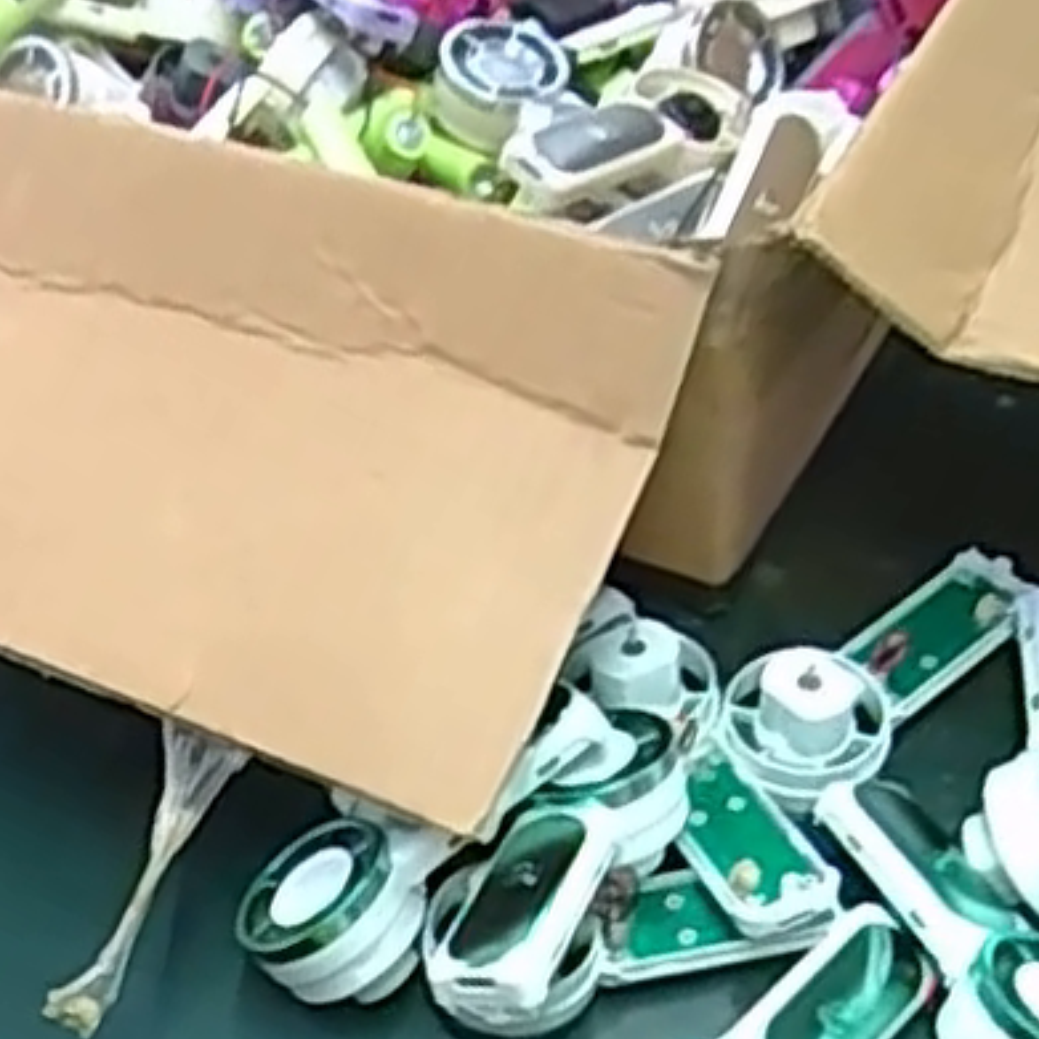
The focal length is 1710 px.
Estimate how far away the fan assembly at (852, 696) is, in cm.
42.3
